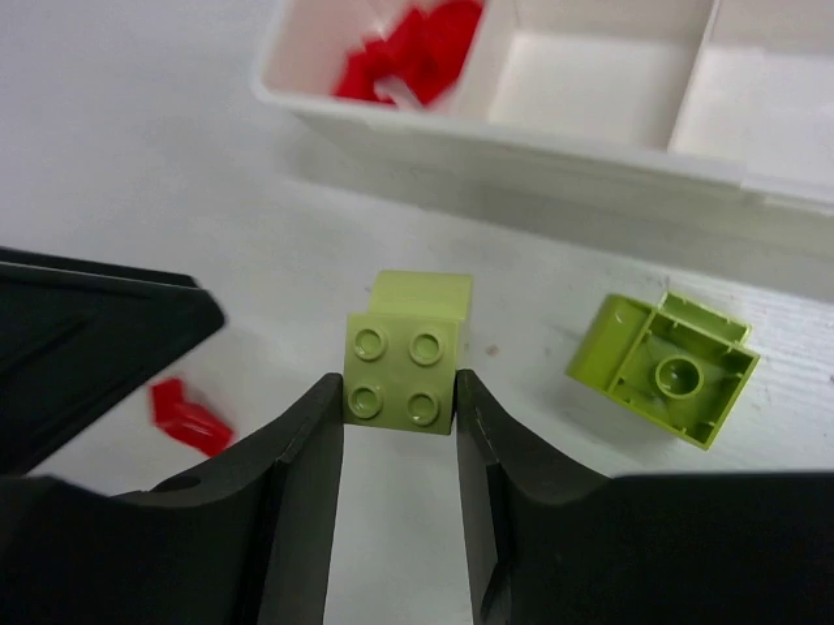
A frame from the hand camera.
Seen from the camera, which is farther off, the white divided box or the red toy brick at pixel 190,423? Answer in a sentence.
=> Between the white divided box and the red toy brick at pixel 190,423, the object deeper in the scene is the red toy brick.
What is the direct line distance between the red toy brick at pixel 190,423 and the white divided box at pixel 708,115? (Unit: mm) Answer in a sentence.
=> A straight line from the red toy brick at pixel 190,423 to the white divided box at pixel 708,115 would be 286 millimetres long.
